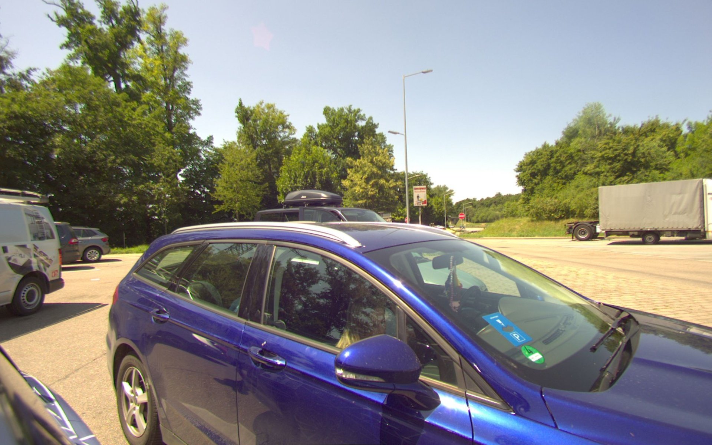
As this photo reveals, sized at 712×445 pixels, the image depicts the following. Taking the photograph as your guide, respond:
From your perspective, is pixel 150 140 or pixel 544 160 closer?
pixel 150 140

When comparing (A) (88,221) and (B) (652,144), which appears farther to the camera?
(B) (652,144)

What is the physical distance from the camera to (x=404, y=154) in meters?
27.2

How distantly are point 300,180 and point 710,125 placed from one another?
124 ft

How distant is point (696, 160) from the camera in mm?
32078

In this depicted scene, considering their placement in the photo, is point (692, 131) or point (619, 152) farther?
point (692, 131)

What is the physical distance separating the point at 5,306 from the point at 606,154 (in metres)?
46.1

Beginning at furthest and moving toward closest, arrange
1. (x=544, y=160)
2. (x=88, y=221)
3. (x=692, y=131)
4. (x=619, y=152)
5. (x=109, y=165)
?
(x=544, y=160) > (x=692, y=131) > (x=619, y=152) > (x=88, y=221) > (x=109, y=165)

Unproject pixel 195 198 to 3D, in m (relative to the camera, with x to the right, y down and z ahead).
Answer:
(-17.06, -2.41, 40.76)

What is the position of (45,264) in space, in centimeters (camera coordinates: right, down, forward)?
(-554, 76, 670)

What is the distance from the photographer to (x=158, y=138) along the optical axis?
3200cm

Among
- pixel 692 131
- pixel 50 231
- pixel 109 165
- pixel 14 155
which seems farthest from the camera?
pixel 692 131

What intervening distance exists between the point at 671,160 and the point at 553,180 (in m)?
12.0

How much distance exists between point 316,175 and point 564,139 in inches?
1794

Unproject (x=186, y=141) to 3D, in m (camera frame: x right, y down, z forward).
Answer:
(-16.26, -7.74, 36.70)

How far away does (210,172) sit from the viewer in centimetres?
4065

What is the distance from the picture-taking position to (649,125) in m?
40.2

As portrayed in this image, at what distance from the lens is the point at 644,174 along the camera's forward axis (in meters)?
33.8

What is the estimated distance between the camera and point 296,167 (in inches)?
1378

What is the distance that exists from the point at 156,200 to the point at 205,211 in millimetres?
8088

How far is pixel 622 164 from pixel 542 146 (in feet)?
47.5

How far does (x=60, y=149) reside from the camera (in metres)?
22.1

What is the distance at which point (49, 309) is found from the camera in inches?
268
